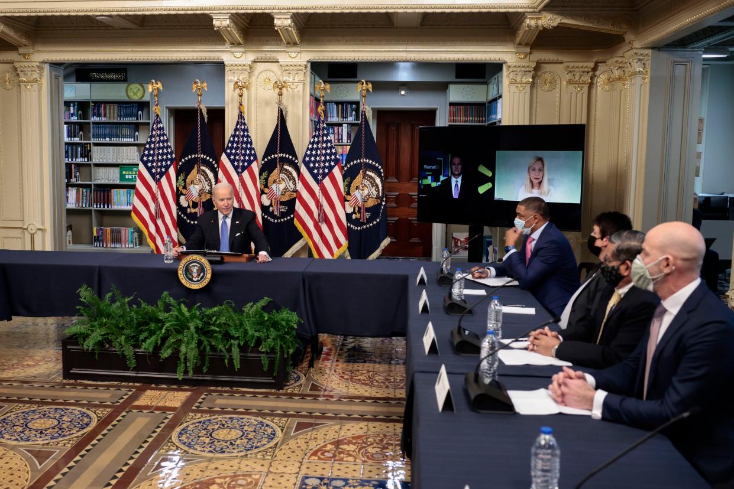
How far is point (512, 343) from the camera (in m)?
2.891
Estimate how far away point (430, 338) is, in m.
2.742
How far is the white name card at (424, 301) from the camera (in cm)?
357.8
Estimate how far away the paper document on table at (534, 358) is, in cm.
266.0
